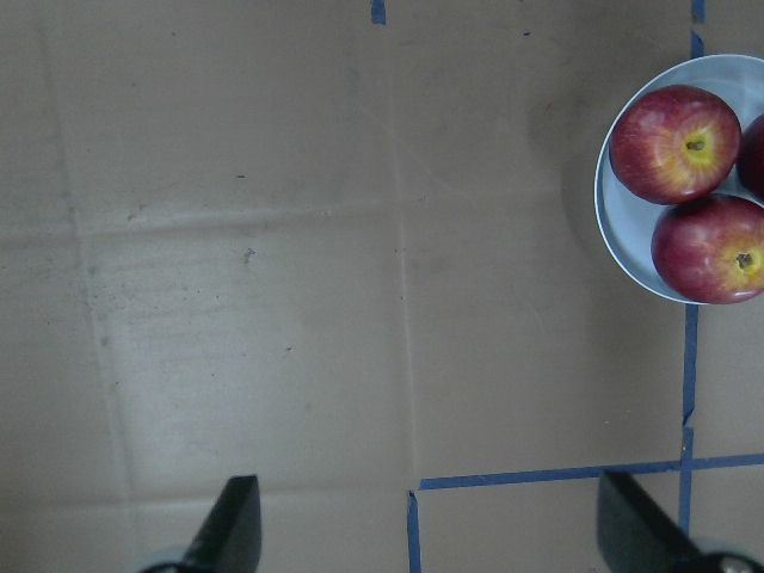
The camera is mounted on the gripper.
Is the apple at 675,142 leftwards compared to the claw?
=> Nope
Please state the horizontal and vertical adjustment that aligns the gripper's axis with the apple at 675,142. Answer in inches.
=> 6.8 in right, then 5.1 in up
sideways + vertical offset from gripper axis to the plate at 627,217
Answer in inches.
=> 6.7 in right, then 3.3 in up
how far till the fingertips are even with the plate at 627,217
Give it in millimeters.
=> ~273 mm
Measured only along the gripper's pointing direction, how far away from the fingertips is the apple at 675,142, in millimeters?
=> ~209 mm
